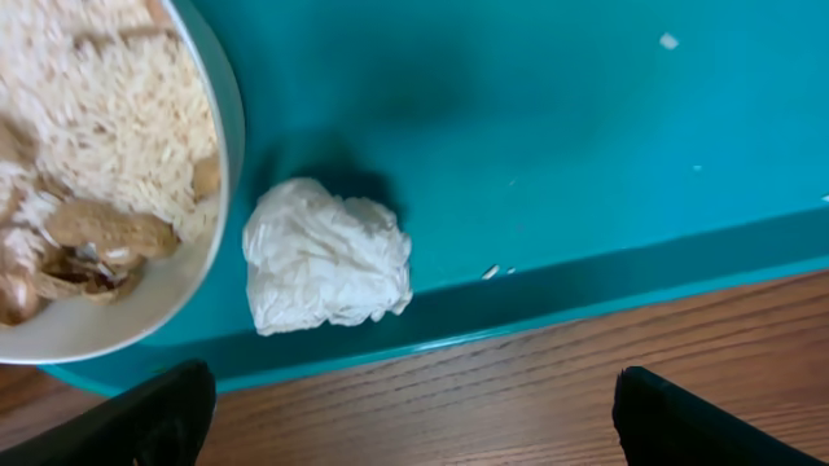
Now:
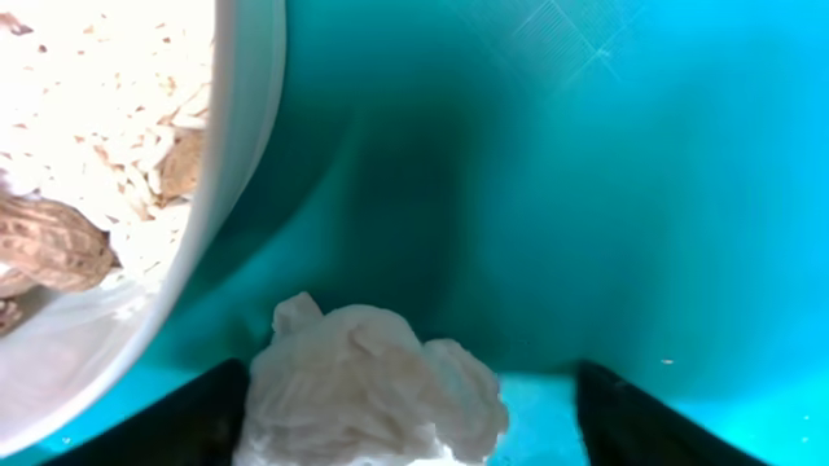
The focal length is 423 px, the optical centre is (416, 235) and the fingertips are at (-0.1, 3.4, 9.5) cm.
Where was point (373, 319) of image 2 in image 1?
[300, 184]
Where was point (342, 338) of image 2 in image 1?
[282, 199]
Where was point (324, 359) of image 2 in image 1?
[274, 213]
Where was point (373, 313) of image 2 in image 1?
[300, 182]
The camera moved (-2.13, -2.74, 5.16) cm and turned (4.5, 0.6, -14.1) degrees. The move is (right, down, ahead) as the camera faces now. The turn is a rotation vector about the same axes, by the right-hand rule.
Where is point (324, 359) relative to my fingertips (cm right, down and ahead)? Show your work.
Same point in image 1: (274, 213)
Lens distortion: small
With the camera's turn undone = (274, 213) rotated by (-4.5, -0.6, 14.1) degrees = (275, 211)
Disparity in y = 211 - 359 = -148 px
Pixels from centre = 211 - 235 = -24 px
Depth = (focal length * move down - pixels from centre * move ahead) / disparity = (423 * (-2.74) - (-24) * 5.16) / (-148) = (-1159.02 - (-123.84)) / (-148) = -1035.18 / (-148) = 7.0 cm
Right of the camera = (x - centre x) * depth / focal length = (324 - 416) * 7.0 / 423 = -1.5 cm
Down from the camera = (y - centre y) * depth / focal length = (359 - 235) * 7.0 / 423 = 2.1 cm
From the fingertips = (right, down, depth) - fingertips = (-1.5, 2.1, 7.0) - (-0.1, 3.4, 9.5) = (-1.4, -1.3, -2.5) cm
Between the fingers? no
